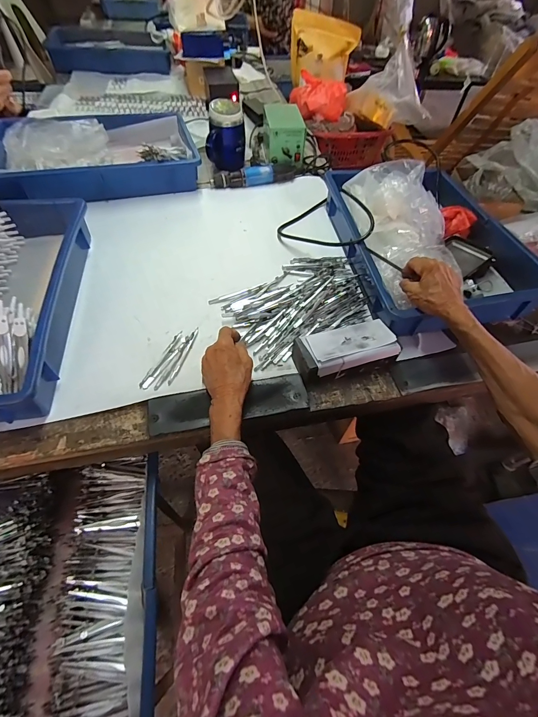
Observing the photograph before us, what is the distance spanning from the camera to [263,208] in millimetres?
752

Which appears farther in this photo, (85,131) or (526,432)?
(85,131)

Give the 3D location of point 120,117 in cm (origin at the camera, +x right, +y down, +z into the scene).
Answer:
(-47.2, -77.1, 103.1)

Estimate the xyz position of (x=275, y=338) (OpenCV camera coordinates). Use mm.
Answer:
(12, -33, 517)

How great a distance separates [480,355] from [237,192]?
0.66m

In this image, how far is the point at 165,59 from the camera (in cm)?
136.4

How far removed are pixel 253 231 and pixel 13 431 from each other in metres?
0.55

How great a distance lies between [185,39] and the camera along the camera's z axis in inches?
46.57

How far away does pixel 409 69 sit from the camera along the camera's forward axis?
3.343 feet

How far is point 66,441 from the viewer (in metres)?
0.42

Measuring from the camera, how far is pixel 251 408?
0.44 metres

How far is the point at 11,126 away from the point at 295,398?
3.150ft

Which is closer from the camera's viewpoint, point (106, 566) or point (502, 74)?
point (106, 566)

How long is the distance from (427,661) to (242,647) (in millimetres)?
145

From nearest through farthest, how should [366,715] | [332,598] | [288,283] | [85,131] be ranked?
1. [366,715]
2. [332,598]
3. [288,283]
4. [85,131]

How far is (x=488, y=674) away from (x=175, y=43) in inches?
79.60

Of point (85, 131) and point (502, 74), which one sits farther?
point (502, 74)

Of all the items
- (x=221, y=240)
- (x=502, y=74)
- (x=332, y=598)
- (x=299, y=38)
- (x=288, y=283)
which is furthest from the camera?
(x=299, y=38)

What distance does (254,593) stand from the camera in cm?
29.1

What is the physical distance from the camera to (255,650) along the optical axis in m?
0.24

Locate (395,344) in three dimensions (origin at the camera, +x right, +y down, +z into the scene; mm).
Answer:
(188, -21, 481)

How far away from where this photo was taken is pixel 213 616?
0.27 m

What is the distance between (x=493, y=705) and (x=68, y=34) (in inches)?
95.66
